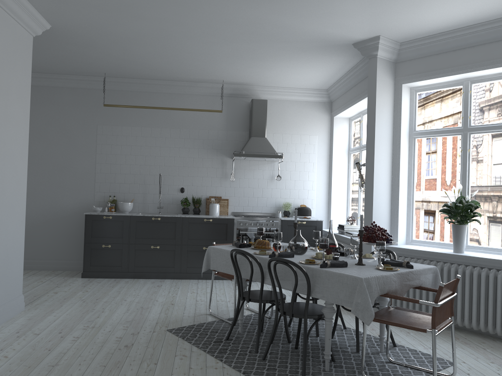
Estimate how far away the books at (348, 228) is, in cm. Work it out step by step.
Endpoints: (337, 228), (359, 228)
Physical size ≈ 35.0 cm
Size in the image = 359 - 337 = 22 px
Focal length ≈ 430 px
Distance from the camera = focal length · physical size / size in the image = 430 · 35.0 / 22 = 684.1 cm
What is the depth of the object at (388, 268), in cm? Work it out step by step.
Endpoints: (376, 269), (399, 269)
Physical size ≈ 18.8 cm
Size in the image = 399 - 376 = 23 px
Distance from the camera = focal length · physical size / size in the image = 430 · 18.8 / 23 = 351.5 cm
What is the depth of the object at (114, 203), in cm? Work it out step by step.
Endpoints: (114, 195), (114, 212)
Physical size ≈ 28.9 cm
Size in the image = 212 - 195 = 17 px
Distance from the camera = focal length · physical size / size in the image = 430 · 28.9 / 17 = 731.0 cm
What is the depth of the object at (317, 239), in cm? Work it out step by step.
Endpoints: (316, 230), (316, 251)
Physical size ≈ 21.8 cm
Size in the image = 251 - 230 = 21 px
Distance from the camera = focal length · physical size / size in the image = 430 · 21.8 / 21 = 446.4 cm
